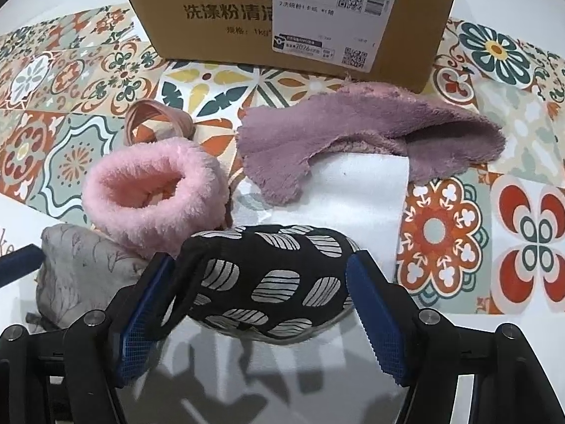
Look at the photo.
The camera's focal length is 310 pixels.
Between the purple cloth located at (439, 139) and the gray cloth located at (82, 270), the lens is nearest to the gray cloth.
